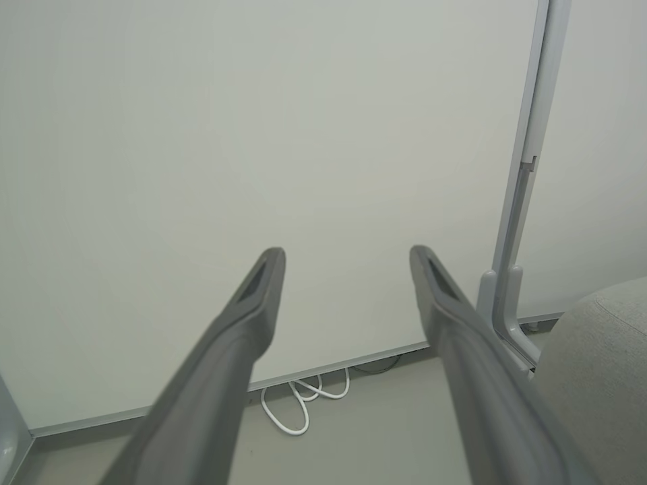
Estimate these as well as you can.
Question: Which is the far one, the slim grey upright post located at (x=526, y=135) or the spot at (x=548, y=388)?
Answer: slim grey upright post located at (x=526, y=135)

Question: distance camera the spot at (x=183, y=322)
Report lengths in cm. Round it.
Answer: 60

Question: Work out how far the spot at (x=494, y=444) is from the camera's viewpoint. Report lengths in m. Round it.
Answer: 0.05

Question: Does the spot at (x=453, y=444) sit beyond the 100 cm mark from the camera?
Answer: no

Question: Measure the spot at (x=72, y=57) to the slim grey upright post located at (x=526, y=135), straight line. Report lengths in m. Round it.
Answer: 0.77

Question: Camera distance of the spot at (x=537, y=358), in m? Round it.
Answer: 0.72

